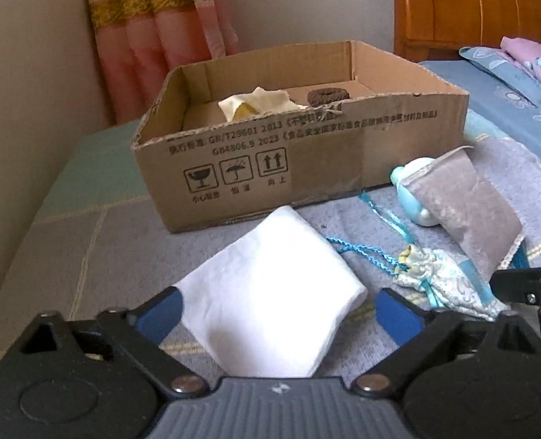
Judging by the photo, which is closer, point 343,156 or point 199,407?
point 199,407

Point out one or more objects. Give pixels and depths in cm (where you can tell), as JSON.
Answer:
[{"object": "pink curtain", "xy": [156, 11], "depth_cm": 53.9}, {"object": "pale blue soft toy", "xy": [409, 205]}, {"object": "white folded cloth", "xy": [273, 296], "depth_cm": 16.9}]

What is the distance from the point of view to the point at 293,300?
0.525 feet

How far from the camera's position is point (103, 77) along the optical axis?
0.609 metres

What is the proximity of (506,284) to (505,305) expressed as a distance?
0.058ft

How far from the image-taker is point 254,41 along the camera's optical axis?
98.4 cm

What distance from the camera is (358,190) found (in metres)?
0.241

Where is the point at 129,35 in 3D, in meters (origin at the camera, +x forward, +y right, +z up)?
(0.551, -0.308, 0.396)

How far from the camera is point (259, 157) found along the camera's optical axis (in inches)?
8.13

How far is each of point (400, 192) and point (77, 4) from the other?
2.292 feet

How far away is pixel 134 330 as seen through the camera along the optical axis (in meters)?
0.082

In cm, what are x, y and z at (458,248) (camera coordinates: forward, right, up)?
(19.1, 13.0, -2.0)

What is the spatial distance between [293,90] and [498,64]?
34.06 inches

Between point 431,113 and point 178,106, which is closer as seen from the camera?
point 431,113

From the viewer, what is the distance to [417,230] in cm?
21.0

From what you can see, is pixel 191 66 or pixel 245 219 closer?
pixel 245 219

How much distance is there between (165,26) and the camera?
564 mm

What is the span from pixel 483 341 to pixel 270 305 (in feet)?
0.375
